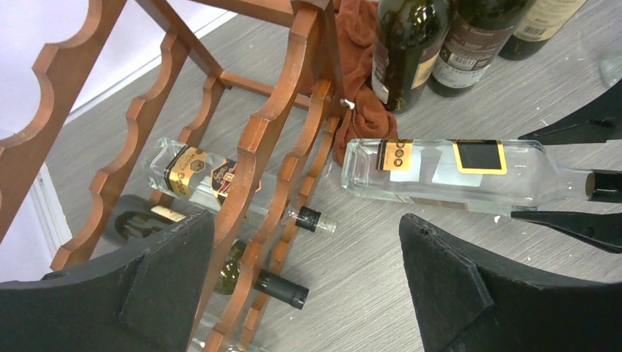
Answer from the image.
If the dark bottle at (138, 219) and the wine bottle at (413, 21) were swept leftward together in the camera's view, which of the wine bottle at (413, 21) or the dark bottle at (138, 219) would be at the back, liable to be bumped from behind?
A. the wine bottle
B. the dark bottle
A
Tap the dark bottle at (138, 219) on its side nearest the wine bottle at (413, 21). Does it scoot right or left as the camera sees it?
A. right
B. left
B
